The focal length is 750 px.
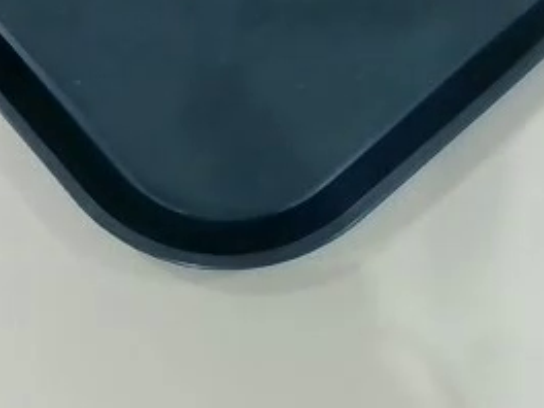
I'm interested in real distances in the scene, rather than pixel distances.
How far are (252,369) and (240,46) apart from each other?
101 millimetres

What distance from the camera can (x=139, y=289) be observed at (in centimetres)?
23.3

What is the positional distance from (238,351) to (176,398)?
0.026 metres

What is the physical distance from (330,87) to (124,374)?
11.2 centimetres

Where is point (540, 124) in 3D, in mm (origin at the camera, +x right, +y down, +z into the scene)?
(86, -26, 229)

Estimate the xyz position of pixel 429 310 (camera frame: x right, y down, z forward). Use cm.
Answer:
(5.0, 3.3, 23.0)

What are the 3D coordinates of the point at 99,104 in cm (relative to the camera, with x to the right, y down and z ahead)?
(-5.4, -3.2, 23.0)

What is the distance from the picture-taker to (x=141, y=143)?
23.0 cm

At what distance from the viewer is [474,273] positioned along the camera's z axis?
22.9 centimetres

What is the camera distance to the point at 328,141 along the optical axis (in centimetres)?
22.8

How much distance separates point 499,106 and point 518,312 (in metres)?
0.065

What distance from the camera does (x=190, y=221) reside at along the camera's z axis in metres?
0.228

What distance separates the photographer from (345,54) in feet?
0.747

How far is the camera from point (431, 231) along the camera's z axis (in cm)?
23.0

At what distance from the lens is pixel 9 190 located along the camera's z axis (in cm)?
23.5

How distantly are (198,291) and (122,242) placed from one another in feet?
0.095

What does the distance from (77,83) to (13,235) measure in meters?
0.054

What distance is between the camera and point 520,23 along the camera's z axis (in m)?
0.224
